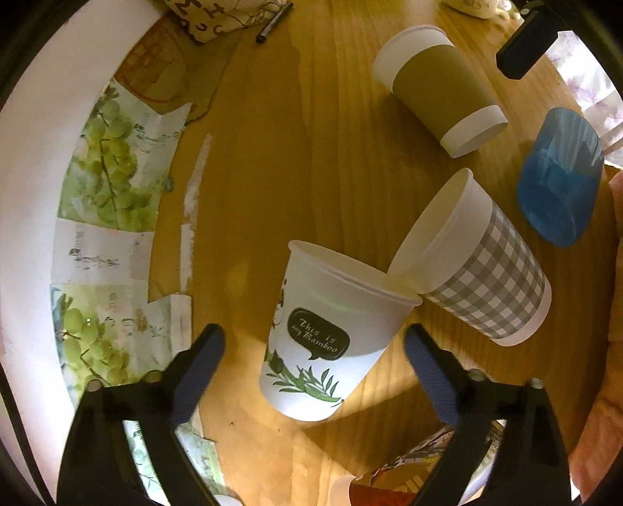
Query: Where in the image do you see the wooden worktop, and how far from the camera (in inches)?
Result: (x=304, y=164), 6.7 inches
